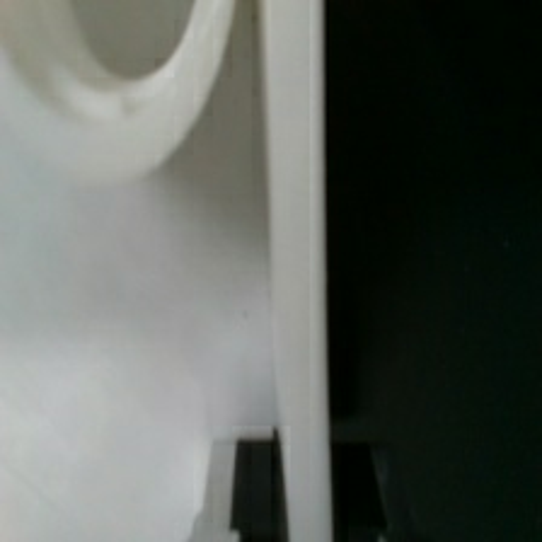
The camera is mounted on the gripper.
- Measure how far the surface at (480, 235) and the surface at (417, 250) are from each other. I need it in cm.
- 1.6 centimeters
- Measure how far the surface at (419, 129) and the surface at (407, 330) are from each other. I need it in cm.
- 3.0 centimeters
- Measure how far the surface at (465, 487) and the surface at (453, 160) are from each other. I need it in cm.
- 5.6 centimeters
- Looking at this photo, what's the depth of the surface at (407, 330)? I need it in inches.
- 4.0 inches
